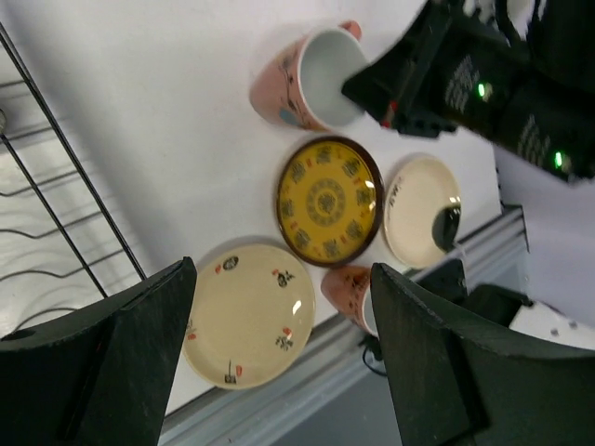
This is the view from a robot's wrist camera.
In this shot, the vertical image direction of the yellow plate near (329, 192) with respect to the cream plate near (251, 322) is up.
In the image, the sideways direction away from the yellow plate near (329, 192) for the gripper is left.
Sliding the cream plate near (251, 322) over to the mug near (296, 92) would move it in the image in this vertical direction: up.
